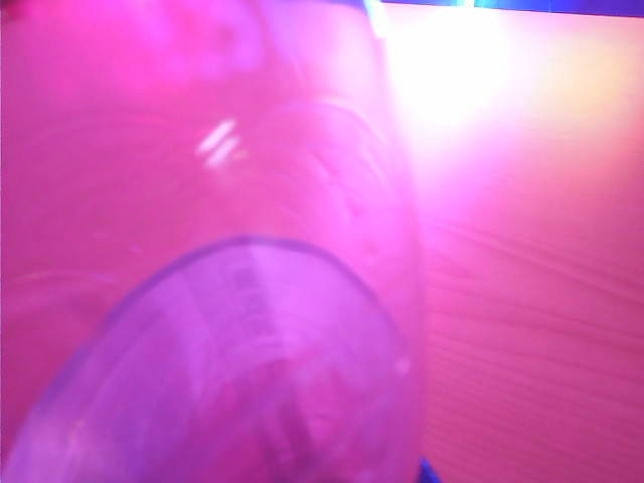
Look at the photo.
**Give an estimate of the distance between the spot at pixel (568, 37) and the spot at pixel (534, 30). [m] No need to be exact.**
My estimate is 0.03 m.

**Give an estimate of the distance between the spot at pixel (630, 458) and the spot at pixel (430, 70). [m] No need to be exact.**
My estimate is 0.33 m.

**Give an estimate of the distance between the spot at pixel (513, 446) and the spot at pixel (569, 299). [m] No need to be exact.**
My estimate is 0.08 m.

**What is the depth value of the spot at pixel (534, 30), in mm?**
It's roughly 440 mm from the lens.

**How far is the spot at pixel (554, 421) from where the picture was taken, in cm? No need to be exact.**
That's 18 cm.

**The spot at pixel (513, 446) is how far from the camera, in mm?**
Estimated at 174 mm.

